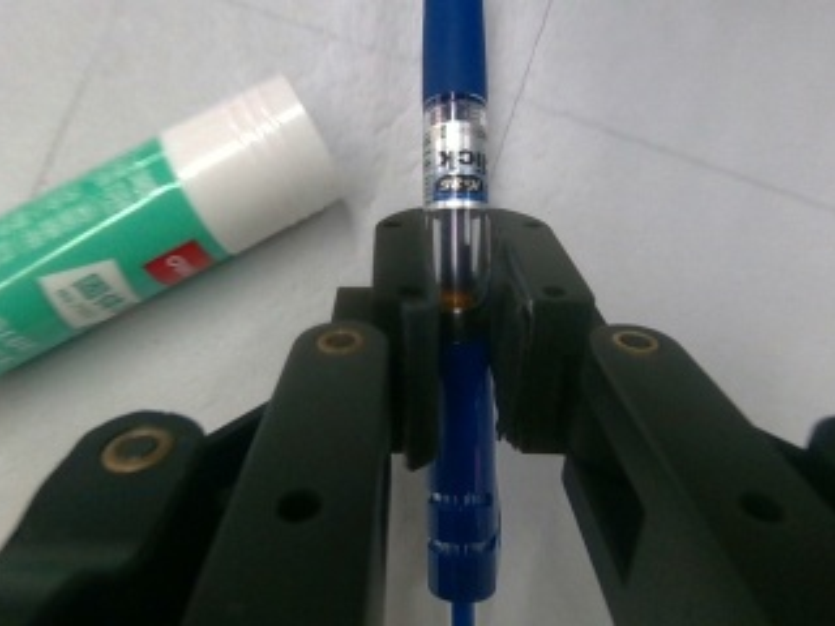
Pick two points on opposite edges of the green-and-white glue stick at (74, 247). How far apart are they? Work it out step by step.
Actual span ≈ 2.4 cm
Opposite edges: (47, 193), (109, 317)
Span in the image = sqrt((109 - 47)^2 + (317 - 193)^2) = 139 px
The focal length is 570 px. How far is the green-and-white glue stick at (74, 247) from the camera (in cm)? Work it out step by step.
Distance = focal length * actual span / span in the image = 570 * 2.4 / 139 = 9.8 cm
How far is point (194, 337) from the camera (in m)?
0.12
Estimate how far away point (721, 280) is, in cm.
12.5
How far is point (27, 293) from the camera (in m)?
0.10
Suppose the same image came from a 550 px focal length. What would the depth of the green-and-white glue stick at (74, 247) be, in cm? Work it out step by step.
Distance = focal length * actual span / span in the image = 550 * 2.4 / 139 = 9.5 cm
